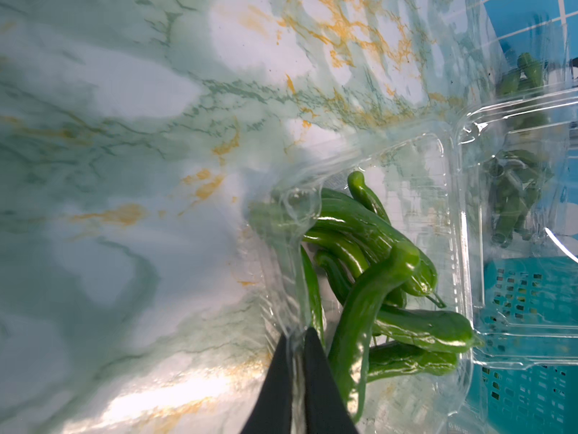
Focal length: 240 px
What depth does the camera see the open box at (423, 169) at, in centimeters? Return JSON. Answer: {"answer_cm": 24.0}
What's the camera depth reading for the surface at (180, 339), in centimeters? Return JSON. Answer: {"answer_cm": 11.2}
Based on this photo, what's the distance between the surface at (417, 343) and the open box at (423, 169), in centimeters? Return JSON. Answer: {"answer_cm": 17.1}
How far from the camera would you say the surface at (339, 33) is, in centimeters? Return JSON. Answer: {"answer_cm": 15.8}
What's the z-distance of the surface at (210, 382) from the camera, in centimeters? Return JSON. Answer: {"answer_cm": 12.3}
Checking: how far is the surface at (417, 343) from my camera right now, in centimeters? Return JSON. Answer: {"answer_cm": 12.5}
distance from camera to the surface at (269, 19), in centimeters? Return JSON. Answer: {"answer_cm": 12.7}
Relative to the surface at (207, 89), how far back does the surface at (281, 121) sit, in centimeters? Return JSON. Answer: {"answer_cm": 2.5}
